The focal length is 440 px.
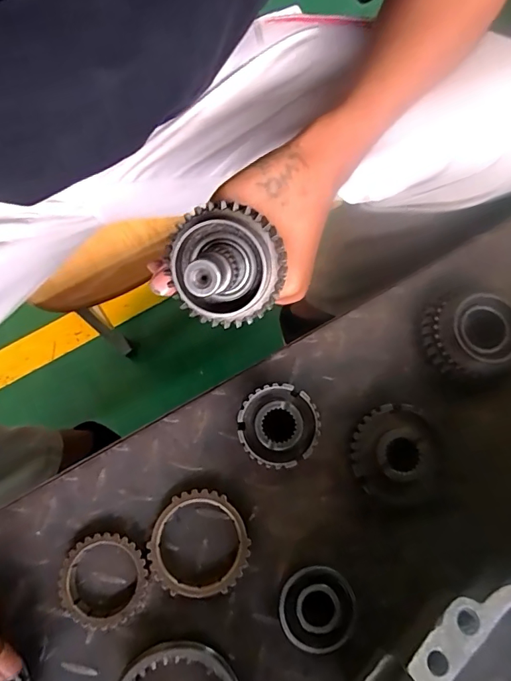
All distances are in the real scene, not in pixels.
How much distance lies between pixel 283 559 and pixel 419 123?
382 millimetres

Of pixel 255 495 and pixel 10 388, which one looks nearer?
pixel 255 495

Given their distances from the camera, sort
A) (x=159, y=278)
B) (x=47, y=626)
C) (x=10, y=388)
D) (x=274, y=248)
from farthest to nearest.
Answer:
(x=10, y=388) → (x=47, y=626) → (x=159, y=278) → (x=274, y=248)

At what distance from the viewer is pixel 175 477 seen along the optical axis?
1.032ft

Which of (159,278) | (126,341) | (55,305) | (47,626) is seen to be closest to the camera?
(159,278)

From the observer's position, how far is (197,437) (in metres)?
0.32

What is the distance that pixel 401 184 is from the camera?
1.374ft

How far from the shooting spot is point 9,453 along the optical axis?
21.26 inches

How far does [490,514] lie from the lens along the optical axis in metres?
0.31

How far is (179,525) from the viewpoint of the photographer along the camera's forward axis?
308 mm

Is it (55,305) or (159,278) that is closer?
(159,278)

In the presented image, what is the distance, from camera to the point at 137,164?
47.1 centimetres

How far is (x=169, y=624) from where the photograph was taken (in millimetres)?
295

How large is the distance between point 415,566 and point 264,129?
0.39 meters

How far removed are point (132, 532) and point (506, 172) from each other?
40.7 centimetres

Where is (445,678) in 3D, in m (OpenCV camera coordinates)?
(0.075, 0.134, 0.175)

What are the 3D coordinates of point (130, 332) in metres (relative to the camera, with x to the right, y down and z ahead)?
(-0.295, -0.019, 1.044)

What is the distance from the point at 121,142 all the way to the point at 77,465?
0.25m

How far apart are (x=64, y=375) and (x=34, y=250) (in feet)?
1.79

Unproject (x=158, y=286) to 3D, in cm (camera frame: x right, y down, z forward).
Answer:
(-5.8, -3.2, 26.6)

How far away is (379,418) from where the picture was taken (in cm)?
30.7

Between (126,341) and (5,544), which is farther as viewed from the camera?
(126,341)

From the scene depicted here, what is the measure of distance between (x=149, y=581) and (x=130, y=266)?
451mm
